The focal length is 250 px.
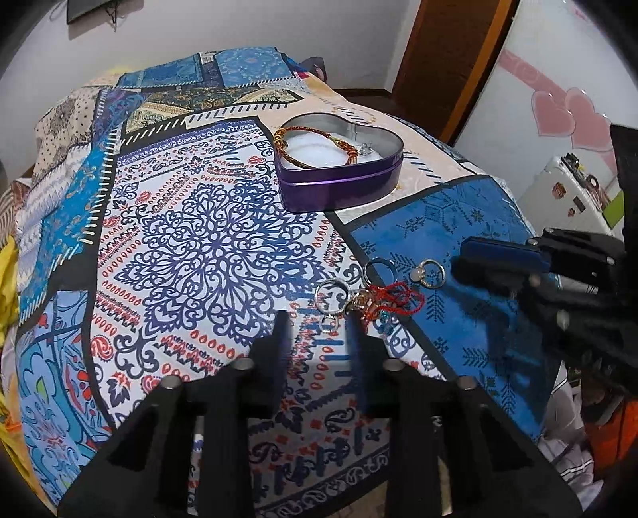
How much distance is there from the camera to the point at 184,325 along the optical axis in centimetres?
10.7

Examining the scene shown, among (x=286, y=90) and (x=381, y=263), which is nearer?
(x=381, y=263)

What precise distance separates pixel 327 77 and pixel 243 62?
1295mm

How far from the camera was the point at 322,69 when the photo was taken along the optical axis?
114.2 cm

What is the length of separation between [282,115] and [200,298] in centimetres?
23.5

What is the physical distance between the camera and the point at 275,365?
82 millimetres

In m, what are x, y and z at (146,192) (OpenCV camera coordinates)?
(-0.152, -0.057, 0.172)

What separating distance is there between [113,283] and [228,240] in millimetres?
84

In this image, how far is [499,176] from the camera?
0.877m

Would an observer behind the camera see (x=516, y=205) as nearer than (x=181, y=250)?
No

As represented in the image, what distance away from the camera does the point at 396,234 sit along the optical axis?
16.0 centimetres

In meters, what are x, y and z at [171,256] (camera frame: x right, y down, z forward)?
(-0.097, -0.001, 0.140)

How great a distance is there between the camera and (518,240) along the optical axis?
0.530ft

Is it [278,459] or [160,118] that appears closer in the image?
[278,459]

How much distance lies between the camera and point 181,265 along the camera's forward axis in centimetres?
13.7

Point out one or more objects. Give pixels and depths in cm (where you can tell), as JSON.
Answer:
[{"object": "patterned bedspread", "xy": [199, 239], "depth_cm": 14.9}, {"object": "pale stone", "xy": [428, 273], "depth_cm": 14.6}, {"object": "braided red-and-gold bracelet", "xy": [291, 155]}, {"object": "wide silver ring", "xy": [331, 295]}, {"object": "purple heart-shaped tin", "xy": [339, 187], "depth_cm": 15.5}]

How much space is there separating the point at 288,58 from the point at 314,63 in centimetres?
75.0

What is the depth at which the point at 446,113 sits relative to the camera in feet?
4.670
